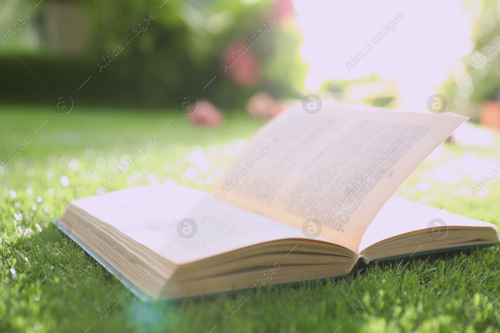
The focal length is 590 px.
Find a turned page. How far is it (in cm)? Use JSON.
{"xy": [331, 166], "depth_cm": 45.3}
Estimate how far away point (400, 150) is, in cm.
43.1
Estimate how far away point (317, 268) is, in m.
0.382
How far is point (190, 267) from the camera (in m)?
0.343
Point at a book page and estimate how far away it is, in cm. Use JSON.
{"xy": [173, 227], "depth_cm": 39.9}
